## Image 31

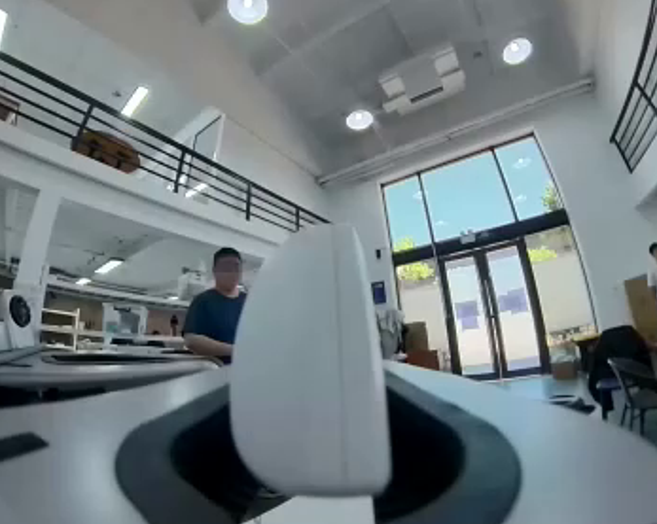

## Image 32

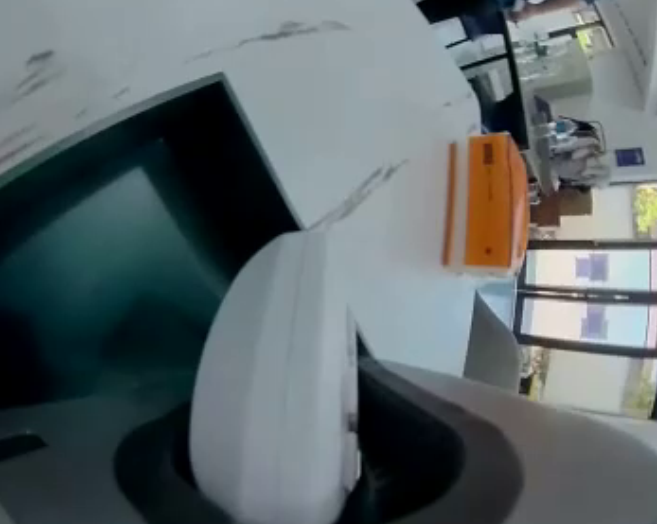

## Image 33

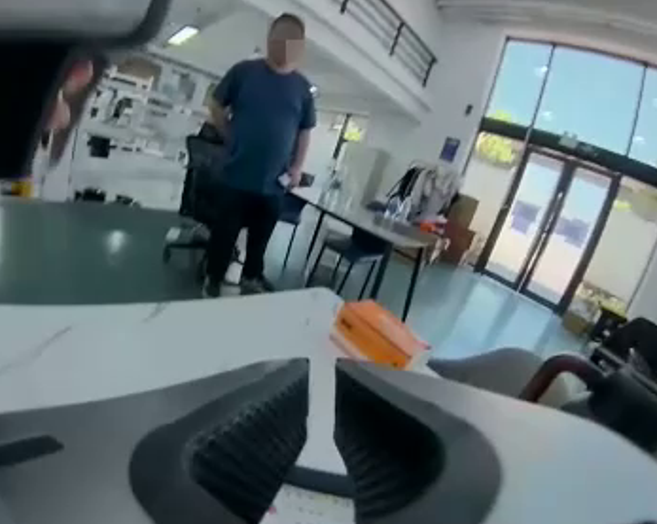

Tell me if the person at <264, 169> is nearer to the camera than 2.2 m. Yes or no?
Yes.

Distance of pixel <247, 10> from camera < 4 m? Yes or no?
Yes.

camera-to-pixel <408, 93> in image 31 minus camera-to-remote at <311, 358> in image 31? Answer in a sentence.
The extra depth of pixel <408, 93> in image 31 over the remote at <311, 358> in image 31 is 4.14 m.

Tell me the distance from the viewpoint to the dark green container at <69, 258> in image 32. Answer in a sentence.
The dark green container at <69, 258> in image 32 is at a depth of 0.09 m.

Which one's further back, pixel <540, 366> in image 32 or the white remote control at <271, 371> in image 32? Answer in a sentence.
Between the white remote control at <271, 371> in image 32 and pixel <540, 366> in image 32, the one that lies farther from the camera is pixel <540, 366> in image 32.

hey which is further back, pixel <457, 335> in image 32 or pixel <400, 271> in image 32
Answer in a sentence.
When pixel <457, 335> in image 32 and pixel <400, 271> in image 32 are compared by camera distance, the farther is pixel <457, 335> in image 32.

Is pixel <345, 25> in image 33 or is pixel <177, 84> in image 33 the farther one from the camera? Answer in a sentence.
Between pixel <345, 25> in image 33 and pixel <177, 84> in image 33, the greater distance from the camera belongs to pixel <345, 25> in image 33.

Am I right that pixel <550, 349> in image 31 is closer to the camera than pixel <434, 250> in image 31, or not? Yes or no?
Yes.

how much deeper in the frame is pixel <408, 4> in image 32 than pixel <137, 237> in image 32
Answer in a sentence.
From the camera, pixel <408, 4> in image 32 is more distant than pixel <137, 237> in image 32 by 0.14 m.

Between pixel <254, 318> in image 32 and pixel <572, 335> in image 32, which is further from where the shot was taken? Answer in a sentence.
Comparing pixel <572, 335> in image 32 with pixel <254, 318> in image 32, the object at greater depth is pixel <572, 335> in image 32.

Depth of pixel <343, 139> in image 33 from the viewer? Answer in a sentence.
The estimated depth of pixel <343, 139> in image 33 from the camera is 5.16 m.

